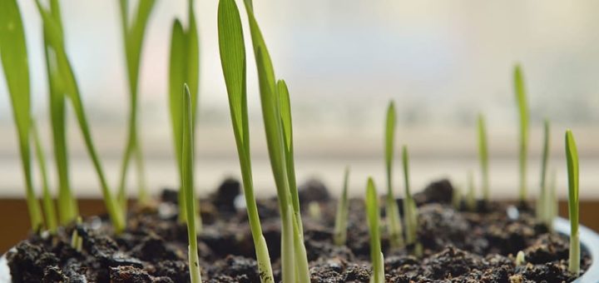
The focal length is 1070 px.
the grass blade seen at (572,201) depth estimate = 0.235 metres
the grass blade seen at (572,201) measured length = 0.031 metres
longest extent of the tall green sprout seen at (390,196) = 0.037 metres
